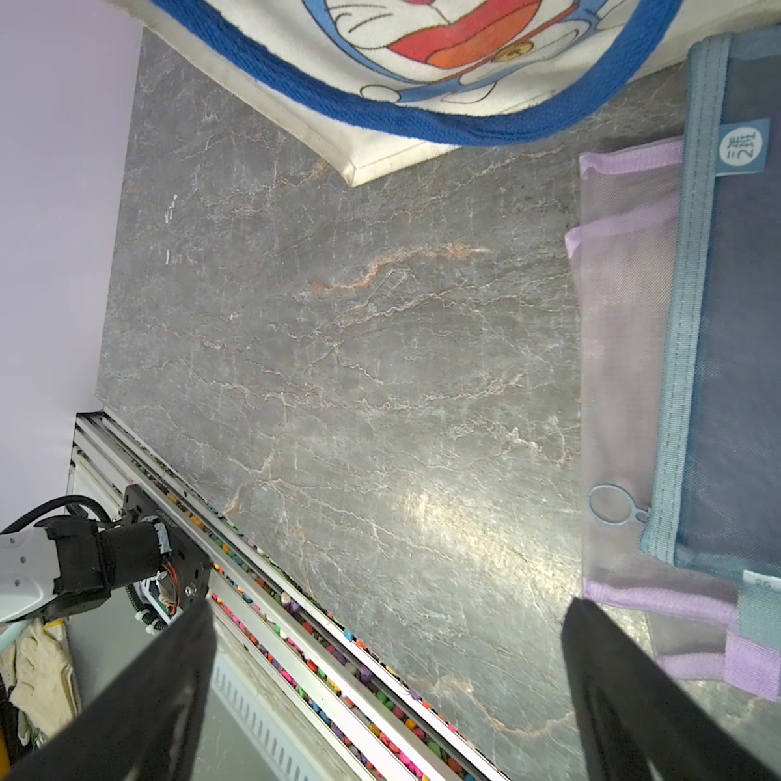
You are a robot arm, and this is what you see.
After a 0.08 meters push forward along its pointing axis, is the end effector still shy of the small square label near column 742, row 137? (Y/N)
Y

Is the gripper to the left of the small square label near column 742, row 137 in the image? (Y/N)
Y

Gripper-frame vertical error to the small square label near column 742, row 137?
up 0.091 meters

